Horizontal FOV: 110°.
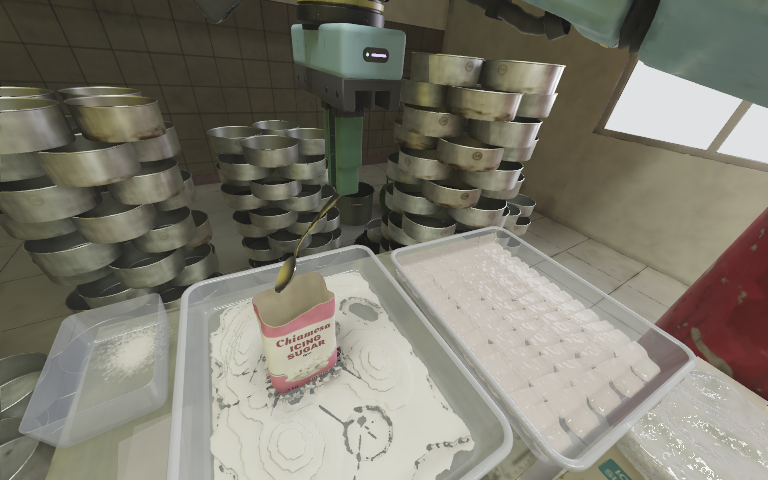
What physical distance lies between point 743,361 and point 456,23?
10.965 feet

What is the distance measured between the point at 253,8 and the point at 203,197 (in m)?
1.527

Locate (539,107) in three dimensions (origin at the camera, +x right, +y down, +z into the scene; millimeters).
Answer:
(424, -361, 737)

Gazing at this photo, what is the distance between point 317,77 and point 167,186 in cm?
64.8

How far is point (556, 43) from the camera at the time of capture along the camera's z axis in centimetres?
211.3

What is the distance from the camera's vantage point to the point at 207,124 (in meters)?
2.291

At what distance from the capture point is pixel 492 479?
316 mm

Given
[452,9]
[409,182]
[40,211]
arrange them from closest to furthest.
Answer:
[40,211]
[409,182]
[452,9]

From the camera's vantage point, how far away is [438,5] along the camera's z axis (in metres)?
2.787

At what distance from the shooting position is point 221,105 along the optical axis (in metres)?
2.274

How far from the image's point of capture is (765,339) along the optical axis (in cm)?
64.4

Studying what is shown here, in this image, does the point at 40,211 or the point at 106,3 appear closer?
the point at 40,211

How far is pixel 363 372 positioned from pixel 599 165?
248.3 centimetres

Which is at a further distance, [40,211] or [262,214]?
[262,214]

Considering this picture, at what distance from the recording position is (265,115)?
2480 millimetres

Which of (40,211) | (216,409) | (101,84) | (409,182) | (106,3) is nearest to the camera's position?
(216,409)

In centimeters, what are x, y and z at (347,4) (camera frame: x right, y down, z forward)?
(-2.4, -15.3, 17.5)

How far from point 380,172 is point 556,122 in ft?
5.671

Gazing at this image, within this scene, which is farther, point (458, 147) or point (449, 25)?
point (449, 25)

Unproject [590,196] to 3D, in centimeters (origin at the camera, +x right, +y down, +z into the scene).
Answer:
(165.2, -34.8, 216.2)

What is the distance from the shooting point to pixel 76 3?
5.417ft

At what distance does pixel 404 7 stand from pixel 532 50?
4.246ft

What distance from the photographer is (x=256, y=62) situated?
7.382ft
